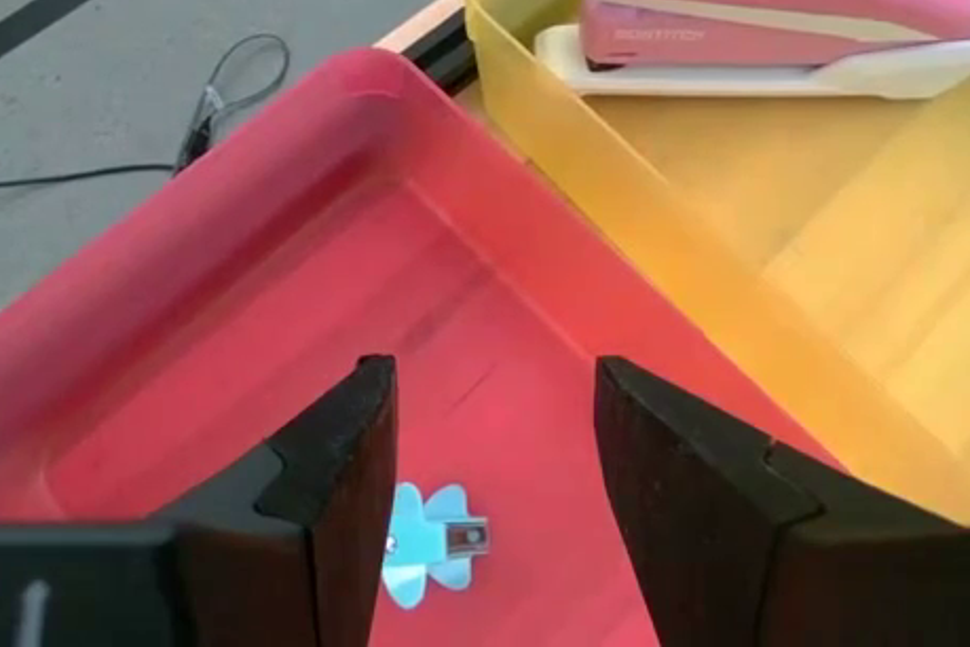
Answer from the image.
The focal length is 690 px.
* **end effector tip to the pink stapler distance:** 18 cm
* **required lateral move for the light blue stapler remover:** left
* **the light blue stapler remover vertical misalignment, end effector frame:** down by 10 cm
